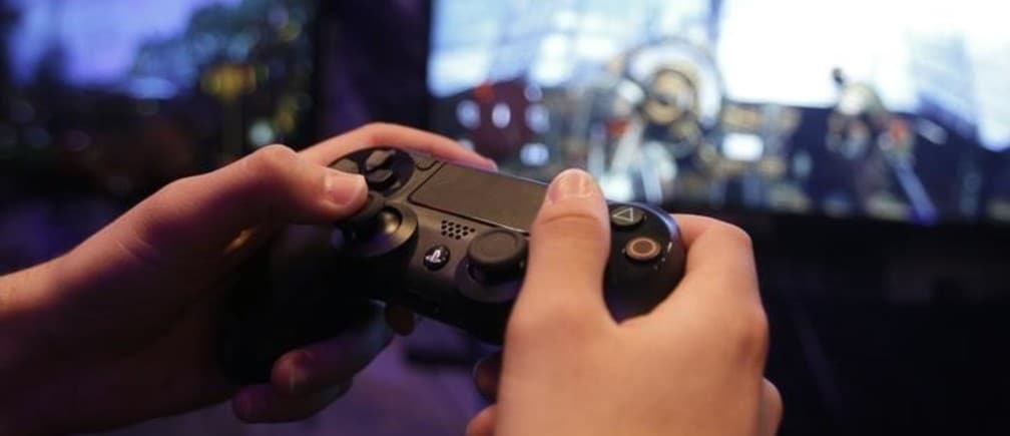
distance from camera to the touchpad:
497 millimetres
d_depth(point 326,291, point 567,235):
89 millimetres
the video game controller located at 423,262 camera range:
479 millimetres
distance from camera to the right analog stick:
450 millimetres
farther from lens, point 474,278 or point 336,317:
point 336,317
est. distance the video game controller located at 423,262 to the touchpad located at 482,195:
33 millimetres
